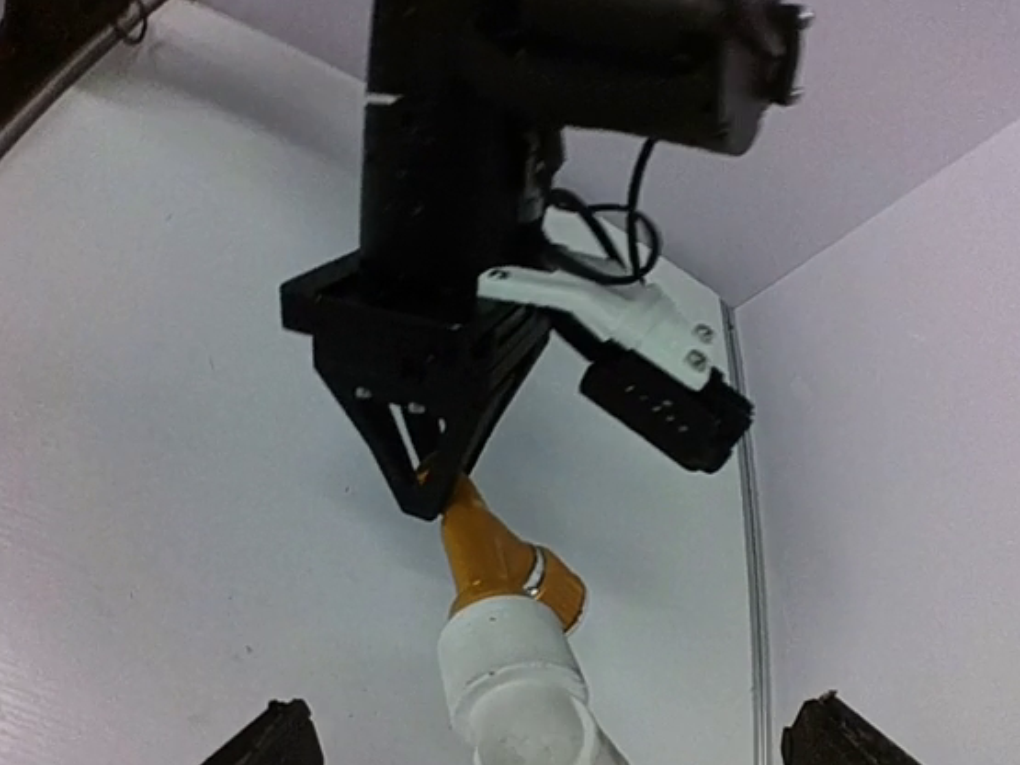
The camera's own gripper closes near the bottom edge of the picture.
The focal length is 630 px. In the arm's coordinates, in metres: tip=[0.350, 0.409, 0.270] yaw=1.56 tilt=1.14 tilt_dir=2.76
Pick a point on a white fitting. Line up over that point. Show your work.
White fitting: pixel (548, 764)
Going straight down, the gripper lands at: (243, 738)
Offset right in the picture ≈ 0.027 m
Offset up in the picture ≈ -0.003 m
Picture right, in the arm's axes = (cos(yaw), sin(yaw)) = (cos(1.56), sin(1.56)) = (0.011, 1.000)
Picture up, in the arm's axes = (-sin(yaw), cos(yaw)) = (-1.000, 0.011)
Move = offset right · picture right + offset up · picture up = 0.027 · (0.011, 1.000) + (-0.003) · (-1.000, 0.011) = (0.003, 0.027) m
New position = tip + move = (0.350, 0.409) + (0.003, 0.027) = (0.353, 0.436) m
Distance to move = √(0.003² + 0.027²) = 0.027 m
Lined up already (within 0.02 m)? 0.027 ≥ 0.02, so no
